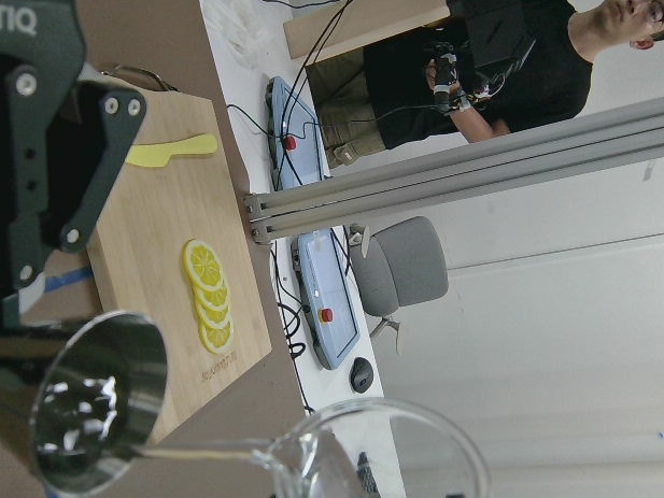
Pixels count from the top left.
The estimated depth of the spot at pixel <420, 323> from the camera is 9 ft.
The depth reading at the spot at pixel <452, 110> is 4 ft.
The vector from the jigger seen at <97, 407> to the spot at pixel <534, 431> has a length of 9 ft.
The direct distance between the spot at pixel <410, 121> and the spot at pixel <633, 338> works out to 5 ft.
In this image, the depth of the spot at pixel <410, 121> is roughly 5 ft.
